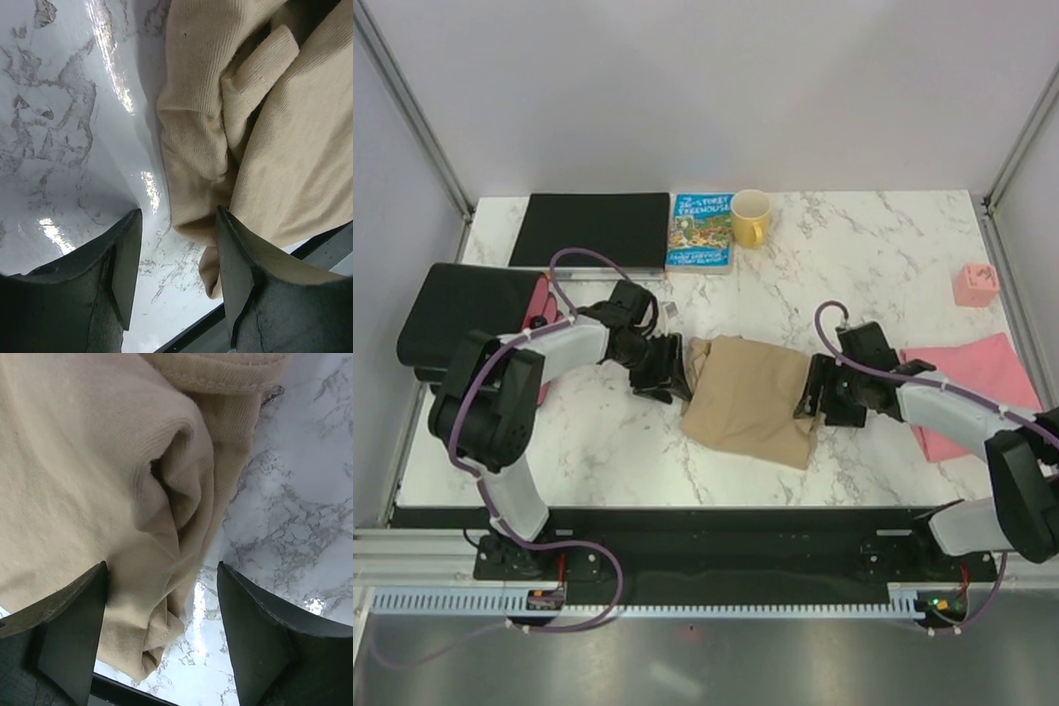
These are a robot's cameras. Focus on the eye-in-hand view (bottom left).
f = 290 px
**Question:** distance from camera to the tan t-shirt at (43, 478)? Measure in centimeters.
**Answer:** about 13.8 cm

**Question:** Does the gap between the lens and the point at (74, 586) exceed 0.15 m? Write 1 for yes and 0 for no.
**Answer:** 0

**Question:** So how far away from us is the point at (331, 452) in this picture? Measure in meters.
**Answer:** about 0.109 m

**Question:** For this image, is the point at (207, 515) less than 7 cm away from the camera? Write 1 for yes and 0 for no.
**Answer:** 0

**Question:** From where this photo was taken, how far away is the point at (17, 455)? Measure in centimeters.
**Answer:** about 13.5 cm

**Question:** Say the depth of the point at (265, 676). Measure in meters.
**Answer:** about 0.082 m

